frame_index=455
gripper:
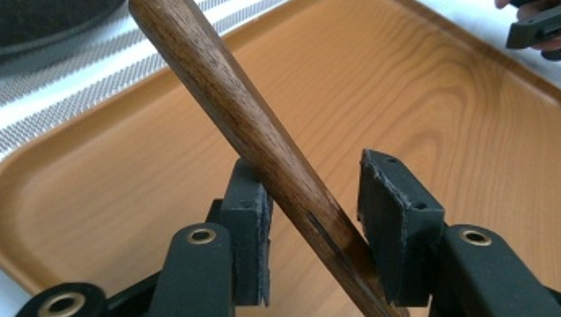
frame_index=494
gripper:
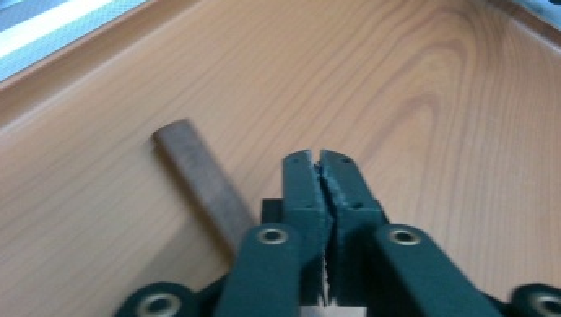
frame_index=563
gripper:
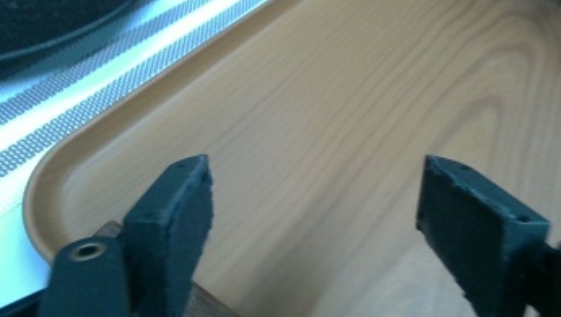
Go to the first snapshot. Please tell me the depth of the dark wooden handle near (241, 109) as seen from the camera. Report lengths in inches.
3.2in

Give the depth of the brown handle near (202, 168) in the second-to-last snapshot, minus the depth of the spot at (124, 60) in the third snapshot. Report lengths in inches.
-2.0in

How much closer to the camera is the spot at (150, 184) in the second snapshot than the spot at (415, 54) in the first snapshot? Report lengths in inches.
6.7in

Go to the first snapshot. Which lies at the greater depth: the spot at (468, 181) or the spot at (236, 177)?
the spot at (468, 181)

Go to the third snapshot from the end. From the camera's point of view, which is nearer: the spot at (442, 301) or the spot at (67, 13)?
the spot at (442, 301)

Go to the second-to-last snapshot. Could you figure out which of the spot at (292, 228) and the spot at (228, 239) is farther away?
the spot at (228, 239)

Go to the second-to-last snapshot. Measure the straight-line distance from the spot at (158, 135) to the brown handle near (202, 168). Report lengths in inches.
0.9in

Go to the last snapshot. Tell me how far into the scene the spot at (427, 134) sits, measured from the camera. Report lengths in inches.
7.4in

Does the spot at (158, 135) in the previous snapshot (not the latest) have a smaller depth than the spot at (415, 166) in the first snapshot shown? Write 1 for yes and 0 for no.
1

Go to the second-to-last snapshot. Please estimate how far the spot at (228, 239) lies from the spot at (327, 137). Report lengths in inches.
2.8in

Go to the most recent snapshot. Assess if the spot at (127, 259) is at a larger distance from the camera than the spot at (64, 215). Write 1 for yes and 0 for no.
0

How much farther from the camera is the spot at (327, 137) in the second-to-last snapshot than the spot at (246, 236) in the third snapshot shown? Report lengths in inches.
1.1in

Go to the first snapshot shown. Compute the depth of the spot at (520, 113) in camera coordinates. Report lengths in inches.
11.7in

